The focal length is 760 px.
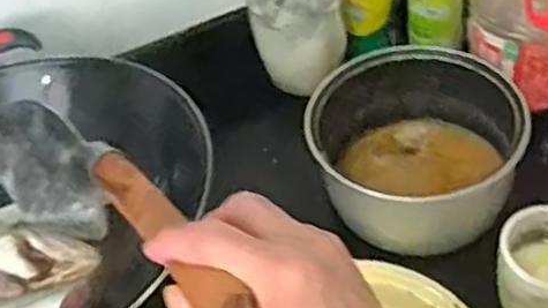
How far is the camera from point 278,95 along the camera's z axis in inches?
41.17

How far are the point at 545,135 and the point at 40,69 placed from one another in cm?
55.2

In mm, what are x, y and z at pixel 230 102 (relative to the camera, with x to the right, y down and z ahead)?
(-60, -72, 1044)

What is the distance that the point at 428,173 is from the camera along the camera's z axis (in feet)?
2.567

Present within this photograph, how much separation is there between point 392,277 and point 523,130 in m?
0.183

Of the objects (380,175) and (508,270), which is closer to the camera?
(508,270)

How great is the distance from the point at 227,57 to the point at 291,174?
18.4 cm

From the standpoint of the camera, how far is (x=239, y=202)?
37.8cm

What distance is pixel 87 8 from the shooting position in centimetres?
84.3

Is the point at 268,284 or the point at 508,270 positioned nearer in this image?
the point at 268,284

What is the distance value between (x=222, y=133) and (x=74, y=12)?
0.287m

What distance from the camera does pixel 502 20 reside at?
750 millimetres

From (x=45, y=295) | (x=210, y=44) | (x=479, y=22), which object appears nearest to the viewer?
(x=45, y=295)

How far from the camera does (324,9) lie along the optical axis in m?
0.864

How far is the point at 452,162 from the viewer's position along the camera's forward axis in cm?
78.8

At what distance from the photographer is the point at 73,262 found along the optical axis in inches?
26.27

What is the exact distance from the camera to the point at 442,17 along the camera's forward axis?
831 mm

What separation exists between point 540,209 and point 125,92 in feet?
1.250

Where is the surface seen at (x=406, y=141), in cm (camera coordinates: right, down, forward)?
(14.3, -1.4, 80.9)

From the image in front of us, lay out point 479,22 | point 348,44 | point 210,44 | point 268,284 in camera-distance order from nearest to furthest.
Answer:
point 268,284
point 479,22
point 348,44
point 210,44

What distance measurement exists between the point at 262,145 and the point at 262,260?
0.714 metres

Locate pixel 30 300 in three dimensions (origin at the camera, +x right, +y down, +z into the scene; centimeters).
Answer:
(-19.9, 11.8, 65.1)
